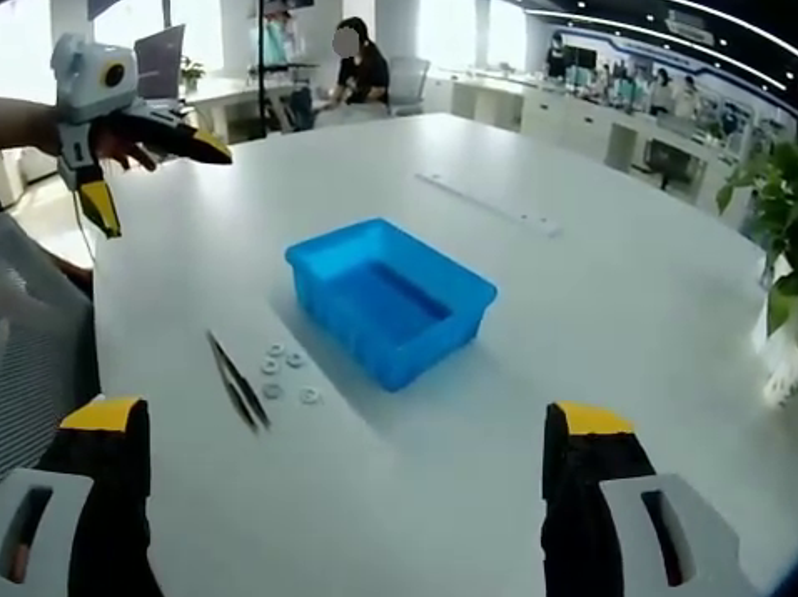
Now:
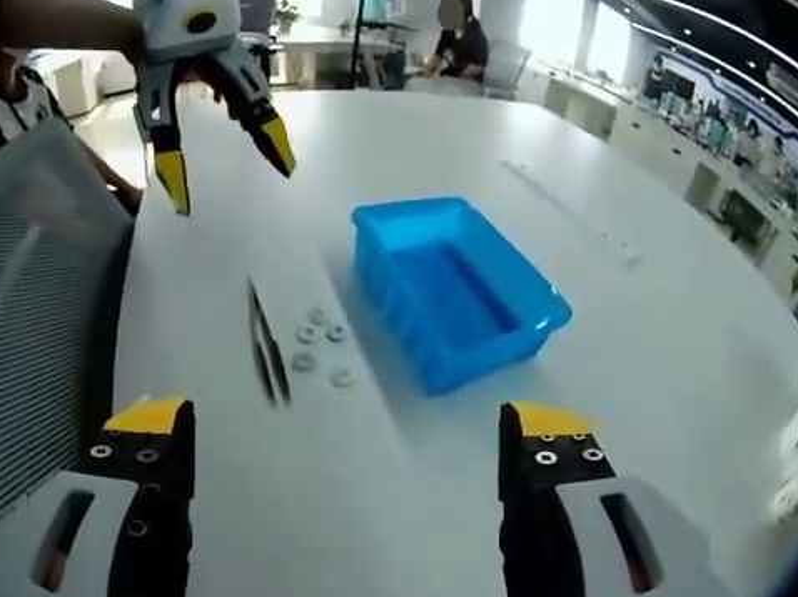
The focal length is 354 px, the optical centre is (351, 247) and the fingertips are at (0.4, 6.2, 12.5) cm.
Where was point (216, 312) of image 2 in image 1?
[184, 363]
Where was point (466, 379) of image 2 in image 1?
[417, 372]
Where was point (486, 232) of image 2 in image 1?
[409, 244]
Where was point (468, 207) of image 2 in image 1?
[388, 225]
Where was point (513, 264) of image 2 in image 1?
[438, 265]
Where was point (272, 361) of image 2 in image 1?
[245, 395]
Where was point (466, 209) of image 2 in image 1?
[387, 227]
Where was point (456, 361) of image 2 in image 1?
[404, 358]
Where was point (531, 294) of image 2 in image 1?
[460, 286]
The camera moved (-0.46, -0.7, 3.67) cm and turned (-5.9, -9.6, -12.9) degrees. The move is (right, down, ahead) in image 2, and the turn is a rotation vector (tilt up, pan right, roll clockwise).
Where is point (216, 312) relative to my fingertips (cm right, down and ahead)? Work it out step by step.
In image 1: (184, 363)
Lens distortion: too large to triangulate
Estimated depth ~ 26.7 cm
Right of the camera ~ -10.9 cm
Down from the camera ~ 5.2 cm
Offset = (right, down, depth) - fingertips = (-10.9, 5.2, 26.7) - (0.4, 6.2, 12.5) = (-11.3, -1.0, 14.2) cm
Between the fingers? no
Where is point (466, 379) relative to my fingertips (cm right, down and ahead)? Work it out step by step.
In image 1: (417, 372)
Lens distortion: too large to triangulate
Estimated depth ~ 22.1 cm
Right of the camera ~ 7.9 cm
Down from the camera ~ 9.0 cm
Offset = (right, down, depth) - fingertips = (7.9, 9.0, 22.1) - (0.4, 6.2, 12.5) = (7.5, 2.8, 9.6) cm
Between the fingers? no
